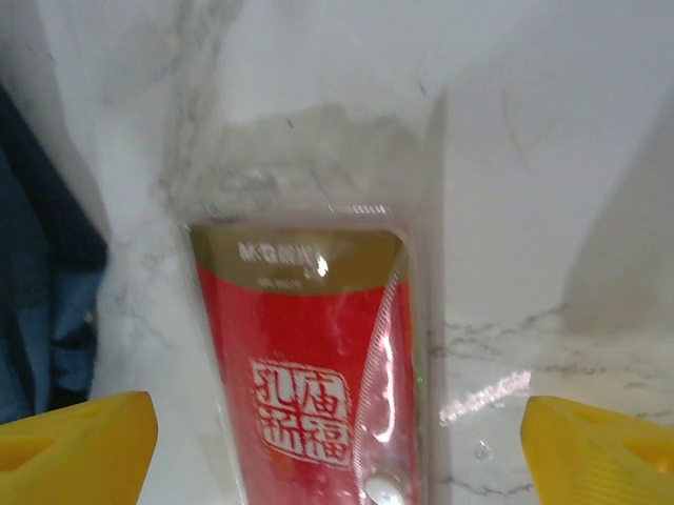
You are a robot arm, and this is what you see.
lateral move to align with the student bag at pixel x=32, y=263 (centimeters; use signs: + is right) = -11.9
the student bag at pixel x=32, y=263 depth estimate (centimeters) = 15.8
